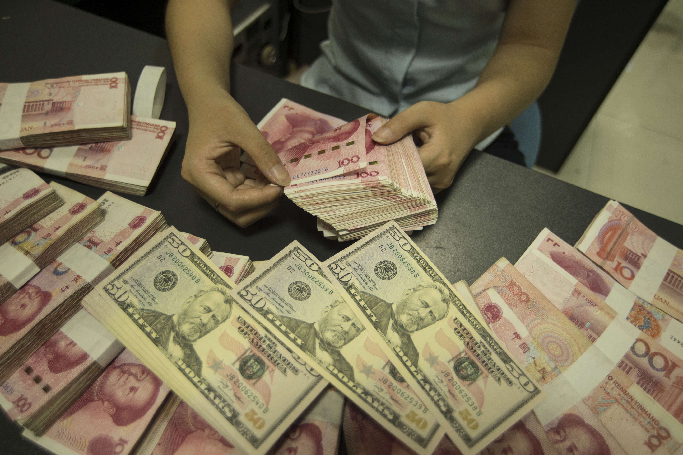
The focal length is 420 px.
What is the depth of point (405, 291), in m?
0.29
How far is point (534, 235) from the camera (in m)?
0.31
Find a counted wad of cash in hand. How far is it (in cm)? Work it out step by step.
Pixel: (346, 172)
Opposite edges: (259, 126), (436, 217)
Size in the image = sqrt((436 - 259)^2 + (217 - 126)^2) = 199 px
True size ≈ 14.0 cm
Depth = focal length * true size / size in the image = 420 * 14.0 / 199 = 29.5 cm
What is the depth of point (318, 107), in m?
0.37
